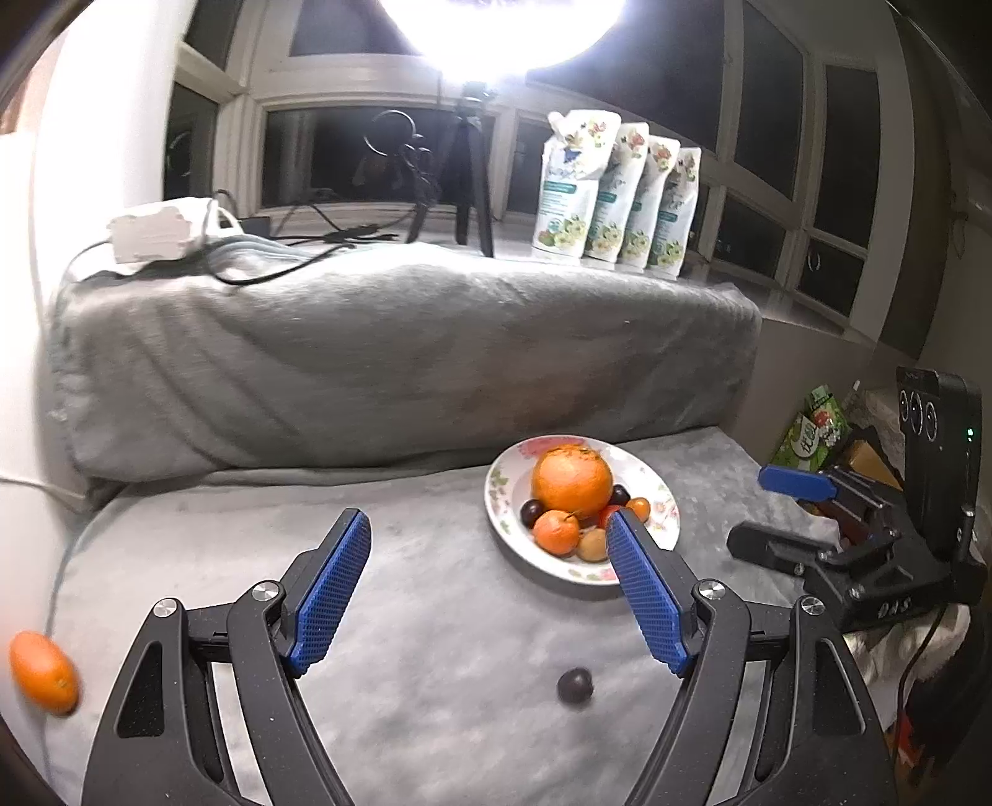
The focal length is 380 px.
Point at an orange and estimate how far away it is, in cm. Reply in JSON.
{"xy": [573, 480], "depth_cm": 30.5}
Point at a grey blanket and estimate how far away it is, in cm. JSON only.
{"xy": [421, 356], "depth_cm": 29.6}
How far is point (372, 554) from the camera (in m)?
0.28
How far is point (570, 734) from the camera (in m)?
0.17
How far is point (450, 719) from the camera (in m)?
0.18
